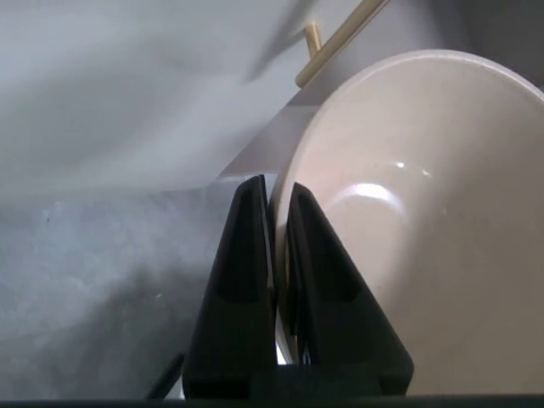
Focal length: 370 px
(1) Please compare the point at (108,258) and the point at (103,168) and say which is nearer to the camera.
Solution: The point at (103,168).
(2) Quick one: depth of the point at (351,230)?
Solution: 170 mm.
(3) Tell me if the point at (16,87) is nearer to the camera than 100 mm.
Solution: No.
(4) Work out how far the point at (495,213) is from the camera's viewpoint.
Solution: 169 mm.
